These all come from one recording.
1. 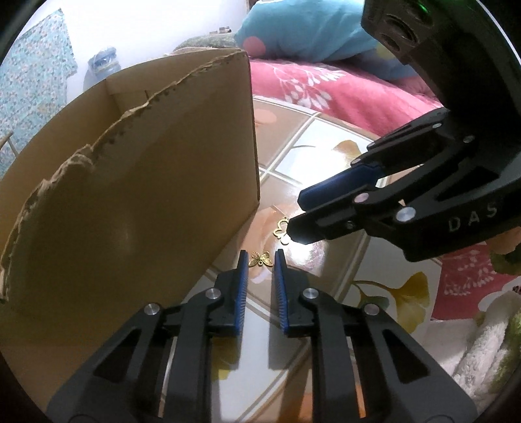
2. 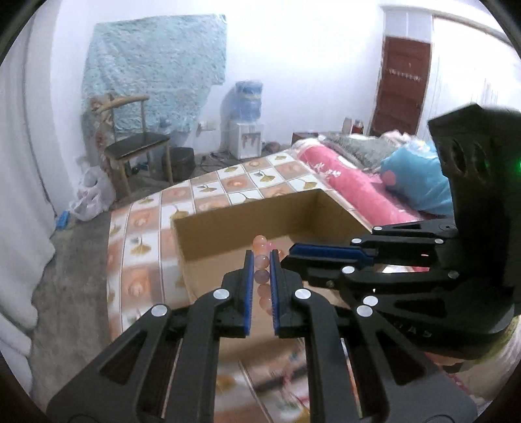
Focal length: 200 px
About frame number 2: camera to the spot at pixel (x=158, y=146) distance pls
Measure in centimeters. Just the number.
111.8
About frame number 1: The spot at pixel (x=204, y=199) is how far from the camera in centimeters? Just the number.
9.6
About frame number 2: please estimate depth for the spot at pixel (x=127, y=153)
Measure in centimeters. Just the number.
94.5
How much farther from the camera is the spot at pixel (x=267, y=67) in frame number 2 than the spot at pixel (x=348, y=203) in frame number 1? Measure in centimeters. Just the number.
155.8
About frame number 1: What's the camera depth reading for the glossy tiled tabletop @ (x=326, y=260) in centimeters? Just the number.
12.8
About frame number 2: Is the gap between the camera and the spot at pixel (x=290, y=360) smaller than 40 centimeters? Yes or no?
Yes
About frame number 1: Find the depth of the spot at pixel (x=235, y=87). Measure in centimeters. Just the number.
7.7
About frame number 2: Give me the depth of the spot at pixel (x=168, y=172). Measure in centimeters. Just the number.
132.5
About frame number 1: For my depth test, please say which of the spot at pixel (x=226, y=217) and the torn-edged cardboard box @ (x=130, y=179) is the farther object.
spot at pixel (x=226, y=217)
